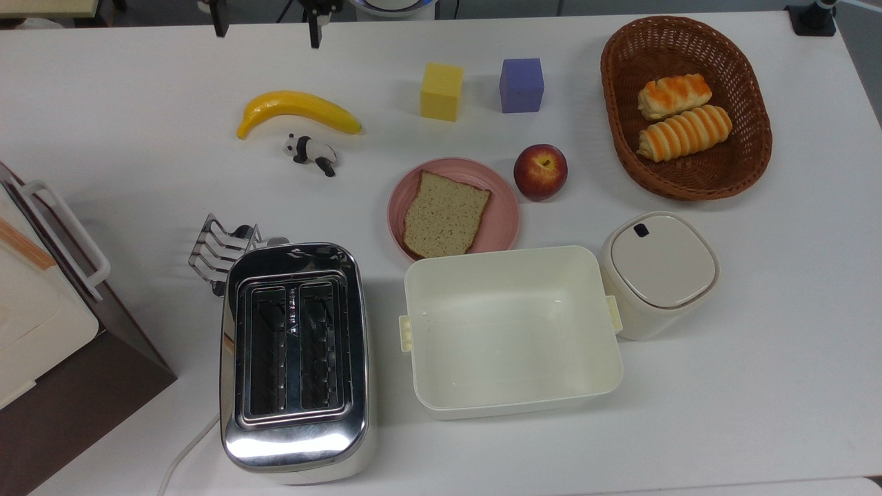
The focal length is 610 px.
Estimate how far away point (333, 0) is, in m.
0.56
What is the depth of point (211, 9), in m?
0.58
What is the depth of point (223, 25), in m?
0.60
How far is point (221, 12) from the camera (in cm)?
59.3
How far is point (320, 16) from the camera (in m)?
0.58
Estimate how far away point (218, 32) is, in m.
0.60
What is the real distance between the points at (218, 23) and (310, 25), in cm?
8.9
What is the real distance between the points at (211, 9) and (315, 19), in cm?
9.8
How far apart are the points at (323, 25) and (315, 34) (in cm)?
1.3
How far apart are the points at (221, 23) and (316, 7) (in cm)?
10.3
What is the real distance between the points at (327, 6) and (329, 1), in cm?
0.6
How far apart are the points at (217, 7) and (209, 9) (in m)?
0.009
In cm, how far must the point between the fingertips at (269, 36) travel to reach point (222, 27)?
4.4
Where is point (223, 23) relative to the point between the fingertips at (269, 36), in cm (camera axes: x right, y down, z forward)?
-4.2, -1.0, -0.9
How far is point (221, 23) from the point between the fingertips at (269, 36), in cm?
4.5
